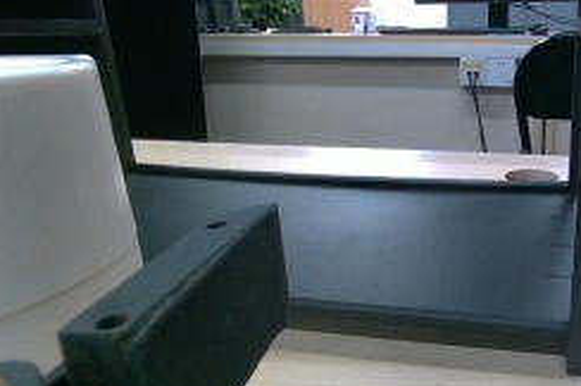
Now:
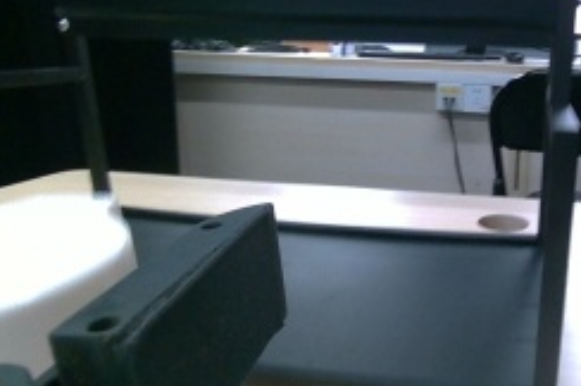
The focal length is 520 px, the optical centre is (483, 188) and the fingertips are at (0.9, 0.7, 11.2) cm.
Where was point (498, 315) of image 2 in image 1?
[529, 254]
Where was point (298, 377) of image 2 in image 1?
[319, 311]
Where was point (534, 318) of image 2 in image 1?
[568, 258]
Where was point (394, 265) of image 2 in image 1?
[417, 211]
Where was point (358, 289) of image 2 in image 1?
[381, 232]
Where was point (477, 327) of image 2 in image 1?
[506, 265]
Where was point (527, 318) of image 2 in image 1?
[560, 257]
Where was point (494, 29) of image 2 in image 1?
out of view
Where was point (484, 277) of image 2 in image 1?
[513, 221]
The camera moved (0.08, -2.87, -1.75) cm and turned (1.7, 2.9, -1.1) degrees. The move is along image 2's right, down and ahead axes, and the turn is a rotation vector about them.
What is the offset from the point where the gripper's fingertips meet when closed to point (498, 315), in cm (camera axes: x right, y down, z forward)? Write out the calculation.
Same point in image 1: (529, 254)
Lens distortion: small
Without the rotation = (529, 254) rotated by (-1.7, -2.9, 1.1) degrees = (501, 270)
Parallax in y = 270 - 315 = -45 px
Pixels from centre = 270 - 188 = 82 px
Depth = (focal length * move down - pixels from centre * move ahead) / parallax = (520 * (-2.87) - 82 * (-1.75)) / (-45) = (-1492.4 - (-143.5)) / (-45) = -1348.9 / (-45) = 30.0 cm
Right of the camera = (x - centre x) * depth / focal length = (498 - 483) * 30.0 / 520 = 0.9 cm
Down from the camera = (y - centre y) * depth / focal length = (315 - 188) * 30.0 / 520 = 7.3 cm
From the fingertips = (right, down, depth) - fingertips = (0.9, 7.3, 30.0) - (0.9, 0.7, 11.2) = (0.0, 6.6, 18.8) cm
Between the fingers? no
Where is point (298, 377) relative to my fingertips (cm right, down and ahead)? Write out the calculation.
Same point in image 1: (319, 311)
Lens distortion: small
Without the rotation = (319, 311) rotated by (-1.7, -2.9, 1.1) degrees = (286, 326)
Parallax in y = 326 - 377 = -51 px
Pixels from centre = 326 - 188 = 138 px
Depth = (focal length * move down - pixels from centre * move ahead) / parallax = (520 * (-2.87) - 138 * (-1.75)) / (-51) = (-1492.4 - (-241.5)) / (-51) = -1250.9 / (-51) = 24.5 cm
Right of the camera = (x - centre x) * depth / focal length = (298 - 483) * 24.5 / 520 = -8.7 cm
Down from the camera = (y - centre y) * depth / focal length = (377 - 188) * 24.5 / 520 = 8.9 cm
From the fingertips = (right, down, depth) - fingertips = (-8.7, 8.9, 24.5) - (0.9, 0.7, 11.2) = (-9.6, 8.2, 13.3) cm
Between the fingers? no
